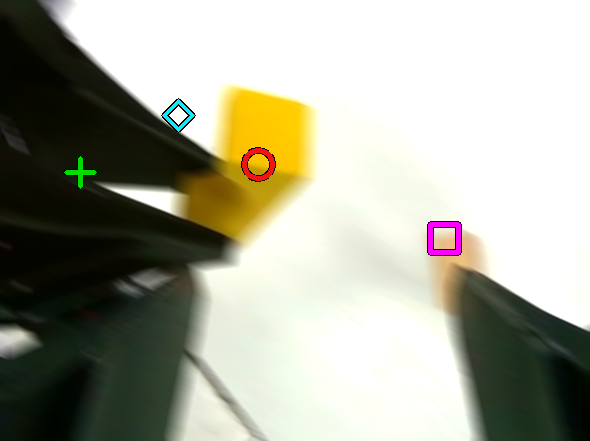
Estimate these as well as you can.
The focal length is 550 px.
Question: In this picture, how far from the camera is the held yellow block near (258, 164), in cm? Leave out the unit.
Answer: 15.3

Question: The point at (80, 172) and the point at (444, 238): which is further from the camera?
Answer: point at (444, 238)

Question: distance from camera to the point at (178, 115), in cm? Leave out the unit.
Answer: 52.2

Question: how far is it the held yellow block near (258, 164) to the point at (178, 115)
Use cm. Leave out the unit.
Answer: 39.0

